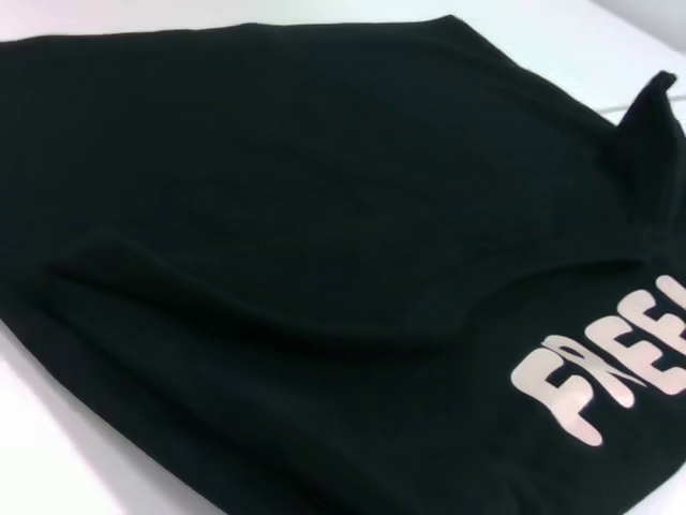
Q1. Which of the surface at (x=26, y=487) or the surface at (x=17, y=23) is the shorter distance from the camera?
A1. The surface at (x=26, y=487).

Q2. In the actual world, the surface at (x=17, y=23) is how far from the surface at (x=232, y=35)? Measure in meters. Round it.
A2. 0.14 metres.

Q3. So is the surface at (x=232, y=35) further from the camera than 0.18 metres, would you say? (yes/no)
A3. Yes.

